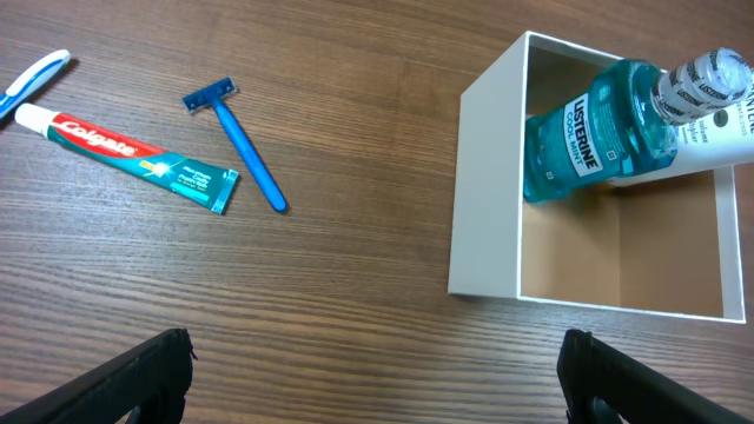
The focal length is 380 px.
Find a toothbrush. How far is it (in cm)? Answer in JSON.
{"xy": [48, 66], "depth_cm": 27.2}
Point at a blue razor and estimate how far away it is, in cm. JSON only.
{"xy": [207, 98], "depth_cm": 29.4}
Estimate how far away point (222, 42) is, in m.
0.315
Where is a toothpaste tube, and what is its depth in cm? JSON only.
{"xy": [203, 181], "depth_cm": 28.3}
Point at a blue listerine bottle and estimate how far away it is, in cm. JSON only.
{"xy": [606, 137], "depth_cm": 25.0}
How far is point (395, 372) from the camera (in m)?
0.304
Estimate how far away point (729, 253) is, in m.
0.281
